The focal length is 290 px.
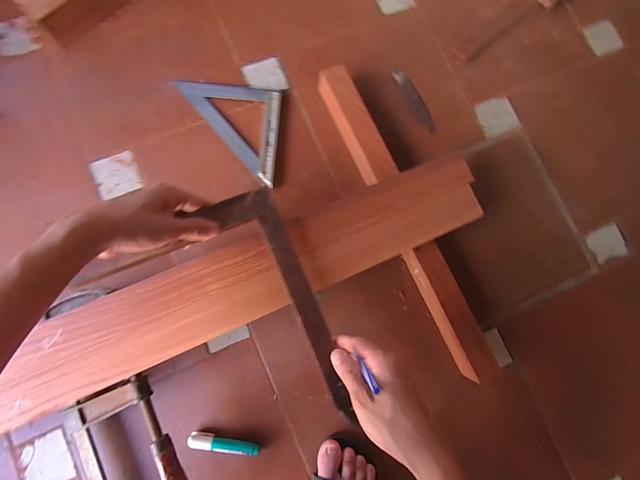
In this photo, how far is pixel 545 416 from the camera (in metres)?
0.482

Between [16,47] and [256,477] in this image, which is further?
[16,47]

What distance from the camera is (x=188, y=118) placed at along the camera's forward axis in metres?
0.506

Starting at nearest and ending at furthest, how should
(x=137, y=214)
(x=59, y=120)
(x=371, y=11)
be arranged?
(x=137, y=214), (x=59, y=120), (x=371, y=11)

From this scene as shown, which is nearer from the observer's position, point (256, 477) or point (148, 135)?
point (256, 477)

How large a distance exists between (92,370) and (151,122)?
1.294 ft

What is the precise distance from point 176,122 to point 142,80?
0.320 feet

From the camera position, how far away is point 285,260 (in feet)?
1.213

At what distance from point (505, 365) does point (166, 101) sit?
29.34 inches

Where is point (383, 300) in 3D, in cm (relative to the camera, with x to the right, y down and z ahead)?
(10.6, 10.2, 48.3)

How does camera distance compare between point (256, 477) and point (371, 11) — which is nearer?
point (256, 477)

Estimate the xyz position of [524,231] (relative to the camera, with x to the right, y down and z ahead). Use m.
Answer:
(0.371, -0.015, 0.524)

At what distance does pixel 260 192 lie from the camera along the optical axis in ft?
1.216

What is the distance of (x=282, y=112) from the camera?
20.36 inches

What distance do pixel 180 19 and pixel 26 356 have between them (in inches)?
22.54

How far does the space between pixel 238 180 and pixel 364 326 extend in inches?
12.82

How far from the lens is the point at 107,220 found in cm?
26.4

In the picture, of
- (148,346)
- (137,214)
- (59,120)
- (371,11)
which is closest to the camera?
(137,214)

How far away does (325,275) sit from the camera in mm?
390

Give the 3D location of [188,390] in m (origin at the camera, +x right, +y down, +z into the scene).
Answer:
(-0.205, 0.236, 0.451)

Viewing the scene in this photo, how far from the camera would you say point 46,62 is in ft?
1.634

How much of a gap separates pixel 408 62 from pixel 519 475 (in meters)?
0.749

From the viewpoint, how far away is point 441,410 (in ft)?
1.627
